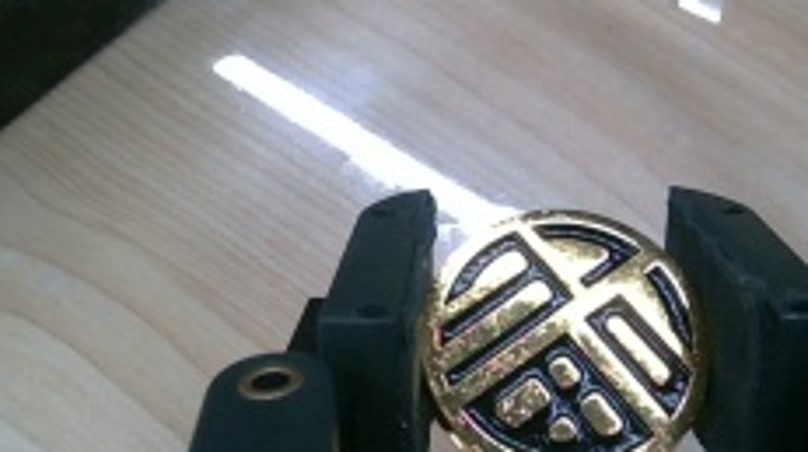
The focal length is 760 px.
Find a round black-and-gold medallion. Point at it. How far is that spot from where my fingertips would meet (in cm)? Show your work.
Where the fingertips would meet: at (544, 254), depth ≈ 11.2 cm
Round black-and-gold medallion: at (564, 359), depth ≈ 7.5 cm
Ahead = object depth − fingertip depth = 7.5 − 11.2 = -3.7 cm
Right of the fingertips ≈ -0.1 cm
Down from the fingertips ≈ 0.8 cm
Straight-line distance = √(ahead² + right² + down²) = √((-3.7)² + (-0.1)² + 0.8²) = 3.8 cm
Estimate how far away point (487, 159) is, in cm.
20.0
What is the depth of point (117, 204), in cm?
18.8
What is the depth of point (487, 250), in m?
0.081
